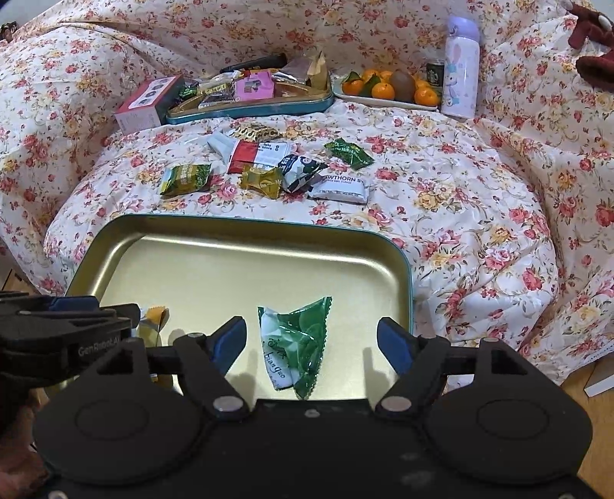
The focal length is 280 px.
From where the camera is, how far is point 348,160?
331 millimetres

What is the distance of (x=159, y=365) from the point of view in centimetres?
7.5

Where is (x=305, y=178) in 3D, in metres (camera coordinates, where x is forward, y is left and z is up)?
(0.293, 0.009, 0.076)

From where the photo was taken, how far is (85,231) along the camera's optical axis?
0.290 meters

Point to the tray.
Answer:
[246,225]

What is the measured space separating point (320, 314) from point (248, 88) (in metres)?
0.413

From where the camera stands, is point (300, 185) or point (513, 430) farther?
point (300, 185)

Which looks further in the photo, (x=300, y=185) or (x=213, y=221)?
(x=300, y=185)

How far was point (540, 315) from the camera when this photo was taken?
0.705 feet

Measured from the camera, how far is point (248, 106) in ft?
1.356

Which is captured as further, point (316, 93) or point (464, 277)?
point (316, 93)

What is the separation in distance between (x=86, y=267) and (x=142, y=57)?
50.9cm

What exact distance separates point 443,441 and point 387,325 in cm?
7.5

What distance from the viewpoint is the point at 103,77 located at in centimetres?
36.3

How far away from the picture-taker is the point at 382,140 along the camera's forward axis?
1.208 ft

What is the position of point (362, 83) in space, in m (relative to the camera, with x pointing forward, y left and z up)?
(0.431, -0.084, 0.291)

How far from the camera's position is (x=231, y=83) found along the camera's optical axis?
1.406ft

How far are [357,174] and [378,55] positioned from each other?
346 mm
